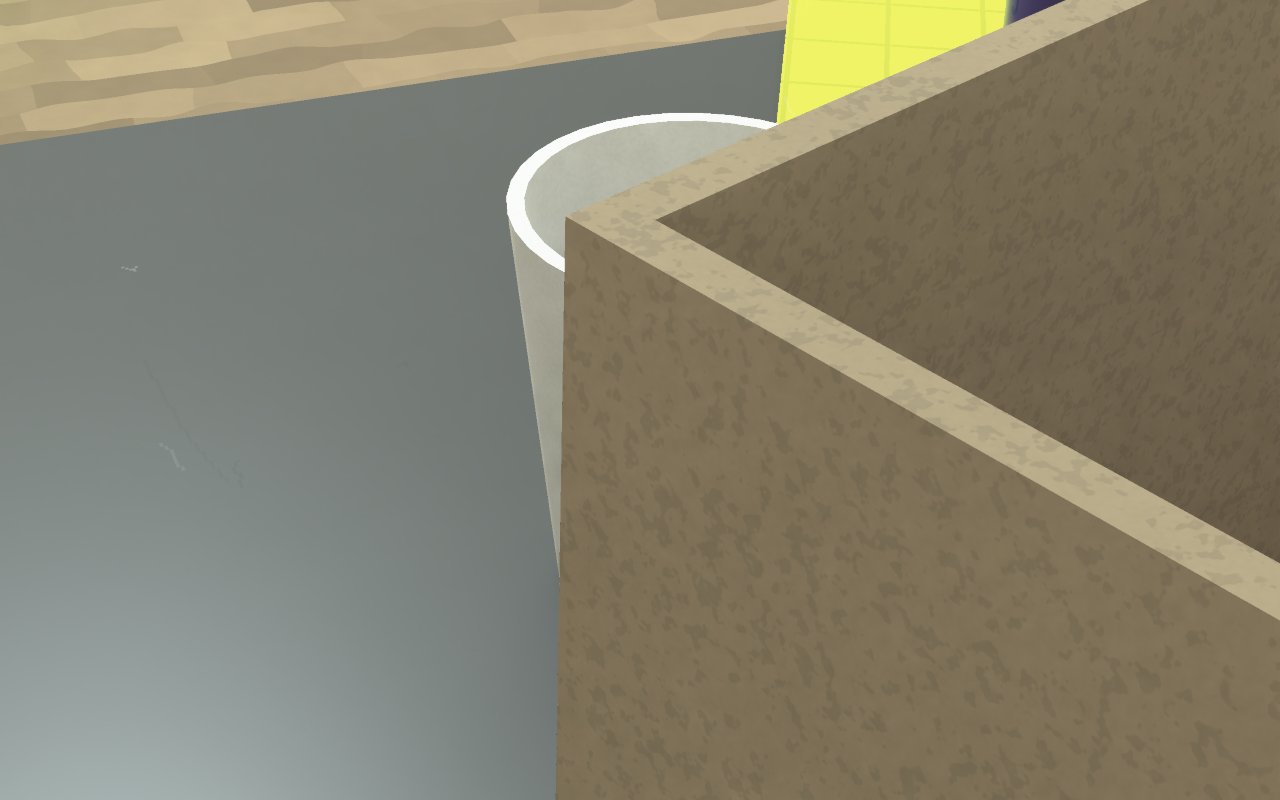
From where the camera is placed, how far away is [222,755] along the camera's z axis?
1.406 ft

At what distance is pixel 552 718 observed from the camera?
439 millimetres

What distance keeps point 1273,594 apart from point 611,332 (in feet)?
0.238

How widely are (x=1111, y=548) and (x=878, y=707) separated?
1.48 inches

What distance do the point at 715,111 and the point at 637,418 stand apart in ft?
1.295

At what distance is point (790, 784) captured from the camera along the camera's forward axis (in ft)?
0.811

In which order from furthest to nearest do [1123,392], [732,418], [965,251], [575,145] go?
[575,145]
[1123,392]
[965,251]
[732,418]

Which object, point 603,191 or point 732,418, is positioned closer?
point 732,418

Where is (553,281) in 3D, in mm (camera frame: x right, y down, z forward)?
(-14, -19, 412)

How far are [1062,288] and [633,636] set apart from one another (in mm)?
75

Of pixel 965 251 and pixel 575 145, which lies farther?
pixel 575 145

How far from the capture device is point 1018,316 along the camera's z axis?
0.967 feet

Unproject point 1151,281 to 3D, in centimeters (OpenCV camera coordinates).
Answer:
(6.3, -1.5, 31.4)

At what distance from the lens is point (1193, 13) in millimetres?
293

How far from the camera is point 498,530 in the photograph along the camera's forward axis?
19.04 inches

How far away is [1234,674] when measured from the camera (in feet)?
0.649

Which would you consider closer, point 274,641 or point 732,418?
point 732,418

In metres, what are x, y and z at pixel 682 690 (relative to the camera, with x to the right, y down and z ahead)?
(0.004, 0.029, 0.255)

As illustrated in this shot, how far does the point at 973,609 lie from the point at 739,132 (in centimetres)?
24.5

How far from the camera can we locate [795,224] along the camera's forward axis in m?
0.256

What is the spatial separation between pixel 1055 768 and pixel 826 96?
0.433 metres

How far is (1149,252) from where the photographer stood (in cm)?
31.0

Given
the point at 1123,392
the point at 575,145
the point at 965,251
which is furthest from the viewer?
the point at 575,145
